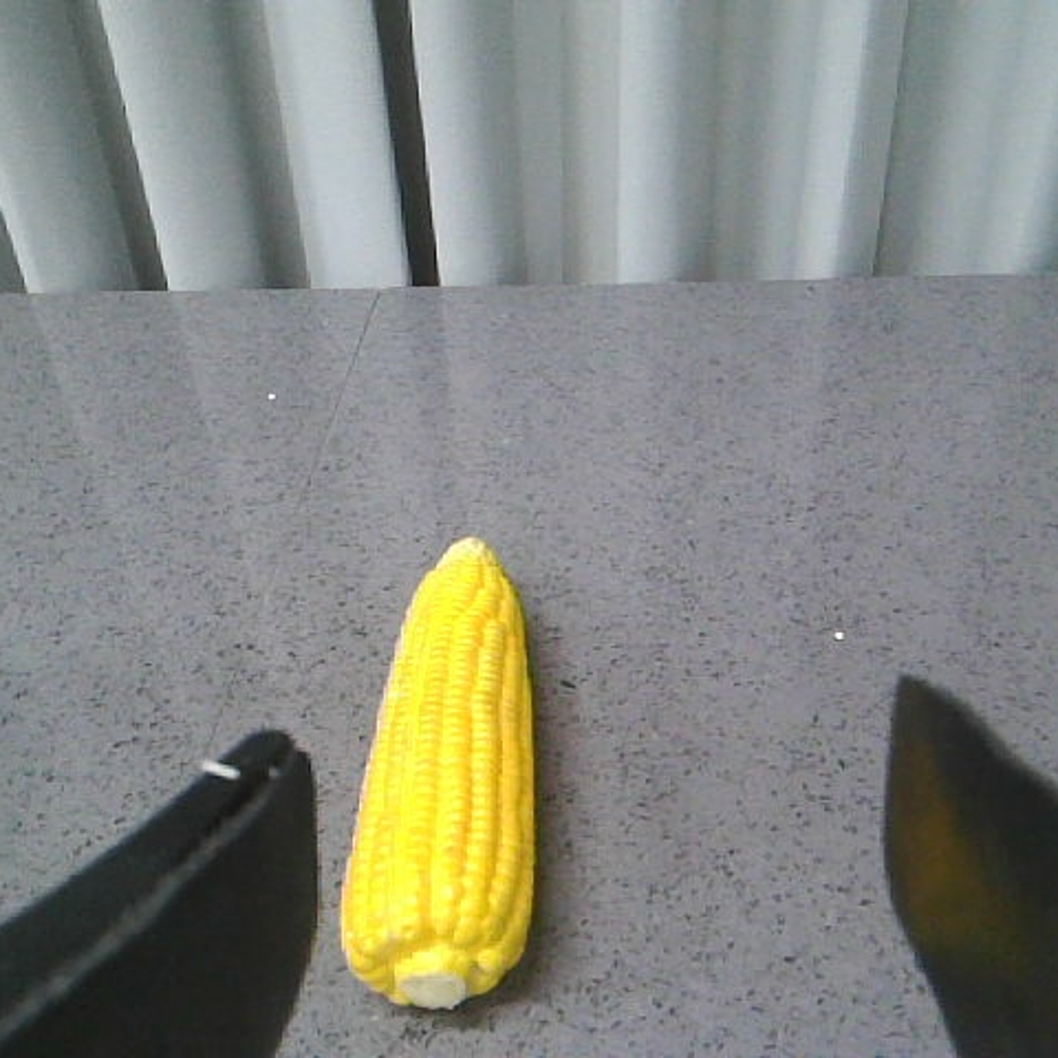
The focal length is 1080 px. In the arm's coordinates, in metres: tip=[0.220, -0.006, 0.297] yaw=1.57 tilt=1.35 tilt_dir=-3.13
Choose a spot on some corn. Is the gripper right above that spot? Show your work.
Corn: pixel (446, 772)
Spot straight below the gripper: below the picture
Error right in the picture ≈ -0.051 m
Error up in the picture ≈ 0.133 m
Picture right, in the arm's axes = (cos(yaw), sin(yaw)) = (cos(1.57), sin(1.57)) = (0.001, 1.000)
Picture up, in the arm's axes = (-sin(yaw), cos(yaw)) = (-1.000, 0.001)
Move = error right * picture right + error up * picture up = -0.051 * (0.001, 1.000) + 0.133 * (-1.000, 0.001) = (-0.133, -0.051) m
Target = tip + move = (0.220, -0.006) + (-0.133, -0.051) = (0.087, -0.057) m
Length of the move = sqrt((-0.133)^2 + (-0.051)^2) = 0.142 m
Lined up (within 0.02 m)? 0.142 >= 0.02, so no
